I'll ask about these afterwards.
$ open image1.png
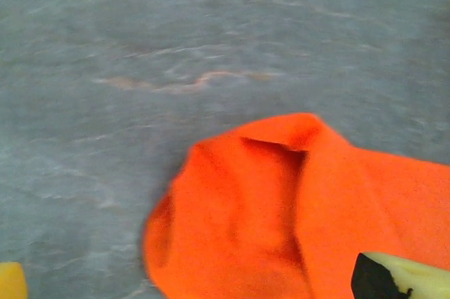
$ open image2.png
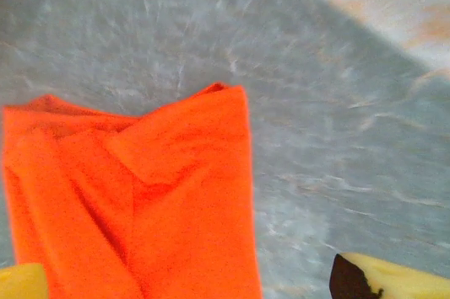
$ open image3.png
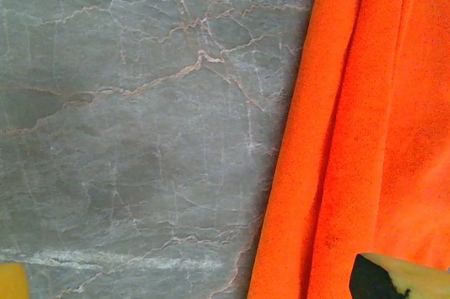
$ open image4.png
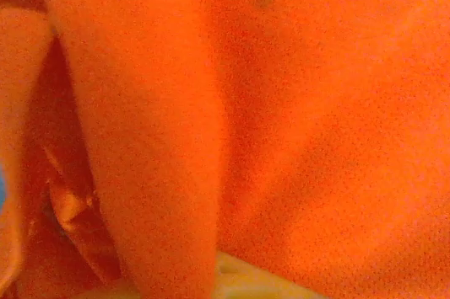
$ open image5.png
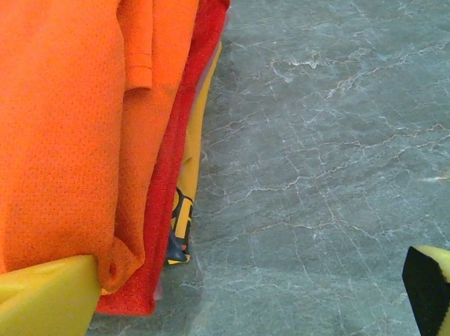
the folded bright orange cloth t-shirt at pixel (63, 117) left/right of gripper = left
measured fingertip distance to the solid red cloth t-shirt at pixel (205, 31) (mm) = 151
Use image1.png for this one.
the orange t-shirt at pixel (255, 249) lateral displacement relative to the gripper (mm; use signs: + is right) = +54
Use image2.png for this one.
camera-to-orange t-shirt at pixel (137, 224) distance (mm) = 241
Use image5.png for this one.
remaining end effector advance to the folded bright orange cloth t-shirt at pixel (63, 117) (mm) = 15
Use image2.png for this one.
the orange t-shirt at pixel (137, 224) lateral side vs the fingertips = left
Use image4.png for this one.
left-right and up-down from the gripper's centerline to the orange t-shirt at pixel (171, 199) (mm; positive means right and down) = (-4, -29)
